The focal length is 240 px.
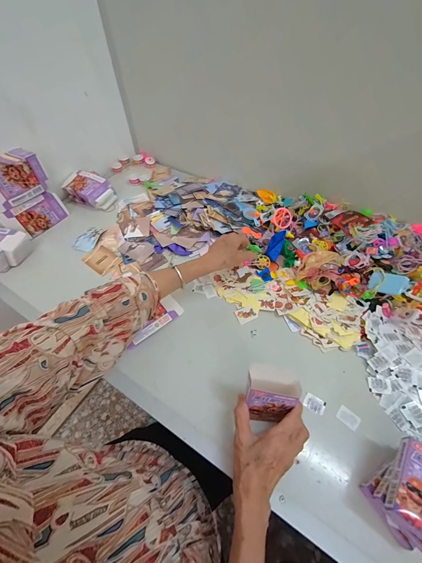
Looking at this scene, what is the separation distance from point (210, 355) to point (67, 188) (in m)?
0.625

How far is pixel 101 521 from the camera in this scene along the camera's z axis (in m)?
0.223

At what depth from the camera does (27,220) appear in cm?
61.8

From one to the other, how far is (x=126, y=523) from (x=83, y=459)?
2.95 inches

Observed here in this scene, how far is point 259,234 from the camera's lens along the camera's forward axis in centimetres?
59.6

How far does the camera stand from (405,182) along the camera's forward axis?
659 mm

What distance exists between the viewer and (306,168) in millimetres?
704

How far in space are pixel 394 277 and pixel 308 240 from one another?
193 millimetres

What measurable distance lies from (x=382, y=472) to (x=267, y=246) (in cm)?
43.6

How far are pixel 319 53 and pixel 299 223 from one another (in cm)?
35.1

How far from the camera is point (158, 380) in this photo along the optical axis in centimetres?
43.3

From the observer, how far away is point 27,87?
0.500 meters

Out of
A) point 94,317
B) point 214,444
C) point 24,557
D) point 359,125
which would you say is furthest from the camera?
point 359,125

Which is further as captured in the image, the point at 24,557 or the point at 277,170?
the point at 277,170

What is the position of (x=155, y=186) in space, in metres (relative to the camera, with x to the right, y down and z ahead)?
(-0.173, -0.299, 0.763)

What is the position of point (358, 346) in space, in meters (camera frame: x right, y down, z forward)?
(0.274, 0.121, 0.451)

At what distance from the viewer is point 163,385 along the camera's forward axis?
428 mm

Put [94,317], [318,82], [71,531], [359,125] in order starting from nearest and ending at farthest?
[71,531]
[94,317]
[318,82]
[359,125]

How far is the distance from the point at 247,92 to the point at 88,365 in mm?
615

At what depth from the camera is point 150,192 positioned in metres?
0.751

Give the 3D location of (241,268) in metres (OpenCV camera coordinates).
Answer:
(0.069, -0.030, 0.553)

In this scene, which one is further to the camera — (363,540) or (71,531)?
(363,540)
